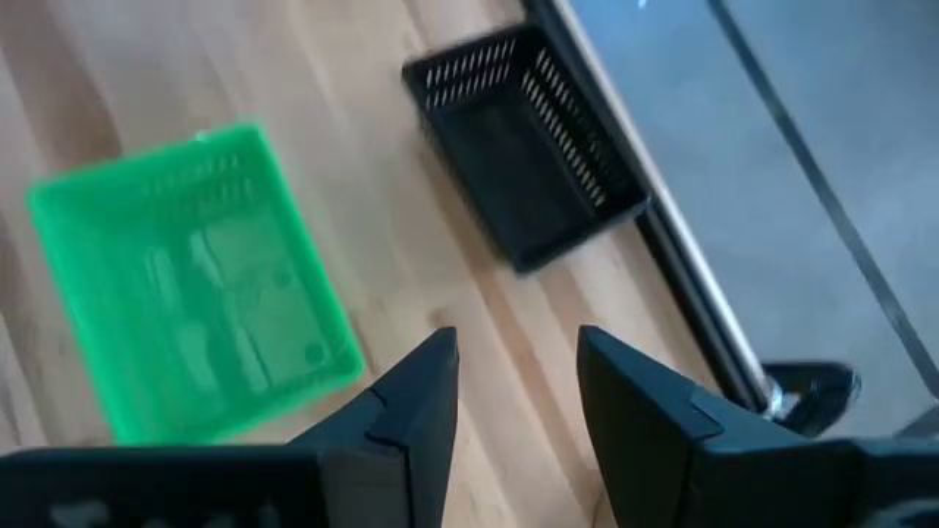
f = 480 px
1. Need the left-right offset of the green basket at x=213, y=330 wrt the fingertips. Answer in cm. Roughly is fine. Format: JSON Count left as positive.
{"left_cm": 17}
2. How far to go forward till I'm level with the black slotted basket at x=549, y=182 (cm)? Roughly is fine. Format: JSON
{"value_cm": 27}
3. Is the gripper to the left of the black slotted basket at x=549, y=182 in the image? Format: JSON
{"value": true}
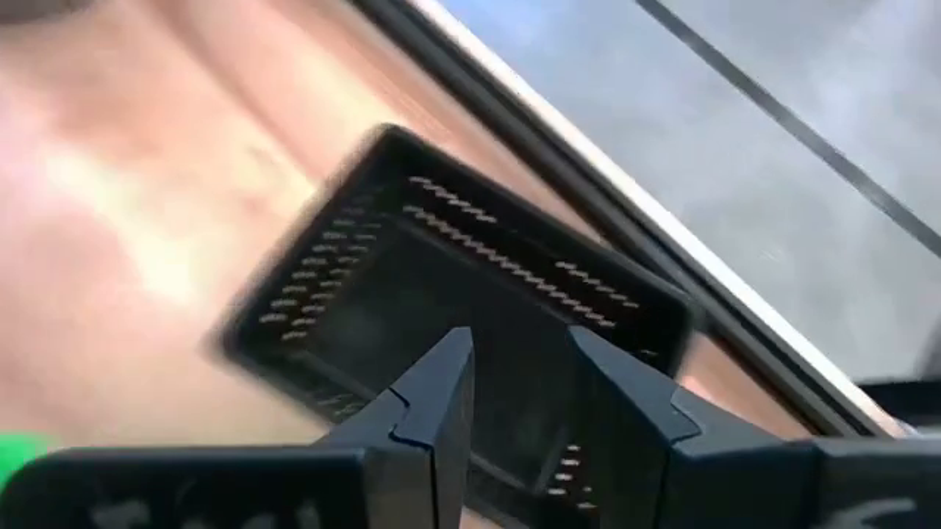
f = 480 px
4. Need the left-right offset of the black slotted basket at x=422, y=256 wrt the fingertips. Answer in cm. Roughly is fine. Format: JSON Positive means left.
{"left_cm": 4}
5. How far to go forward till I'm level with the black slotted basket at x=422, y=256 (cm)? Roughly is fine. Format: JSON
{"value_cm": 14}
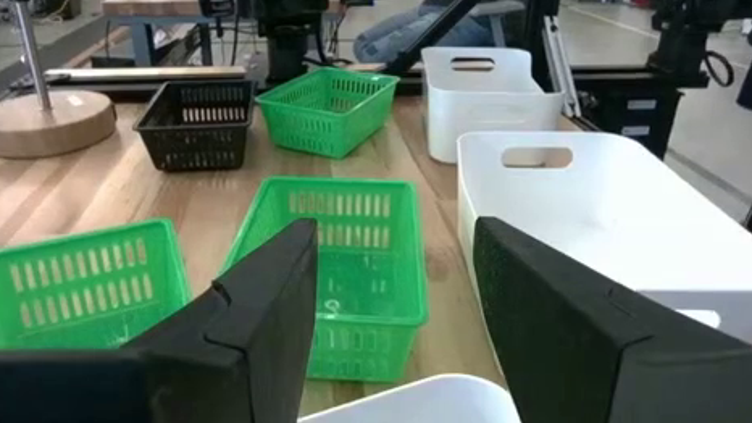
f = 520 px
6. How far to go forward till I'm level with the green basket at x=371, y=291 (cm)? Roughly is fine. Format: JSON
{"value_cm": 21}
